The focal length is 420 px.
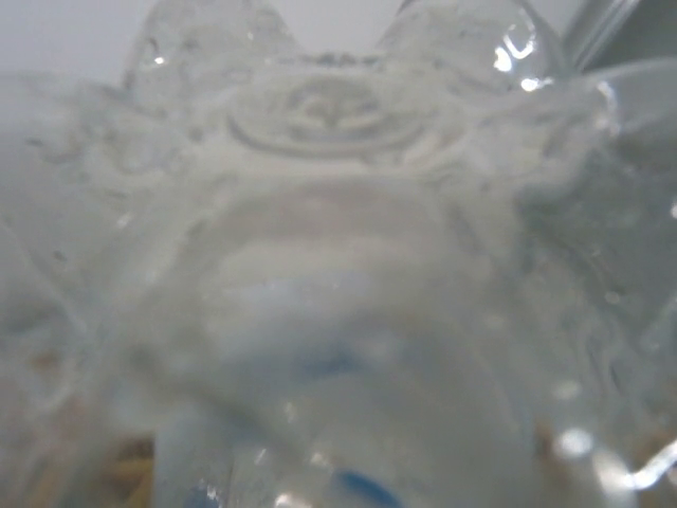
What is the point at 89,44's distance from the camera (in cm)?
44.3

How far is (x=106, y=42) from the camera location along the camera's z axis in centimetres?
45.0

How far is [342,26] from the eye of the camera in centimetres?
55.5

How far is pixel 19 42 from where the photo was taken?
1.348ft

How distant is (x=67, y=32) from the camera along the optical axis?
427 mm

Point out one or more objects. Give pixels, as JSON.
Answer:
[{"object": "clear bottle", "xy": [328, 265]}]
